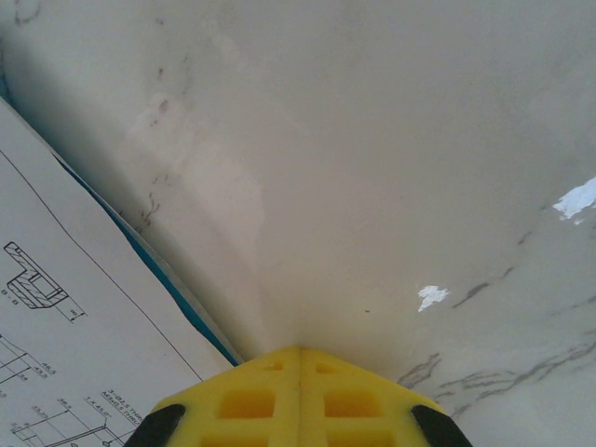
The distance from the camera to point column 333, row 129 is 7 cm.
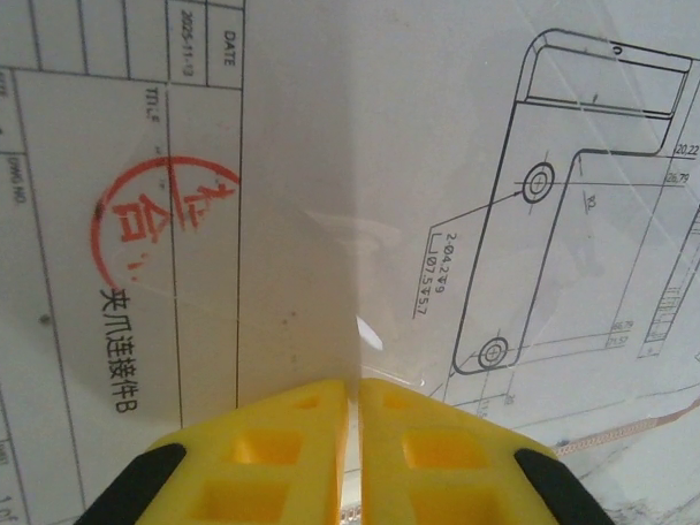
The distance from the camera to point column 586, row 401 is 13 cm.
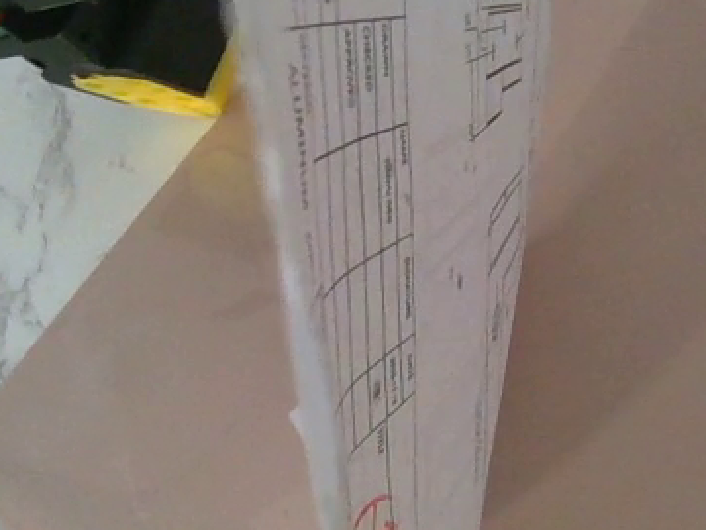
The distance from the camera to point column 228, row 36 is 29 cm.
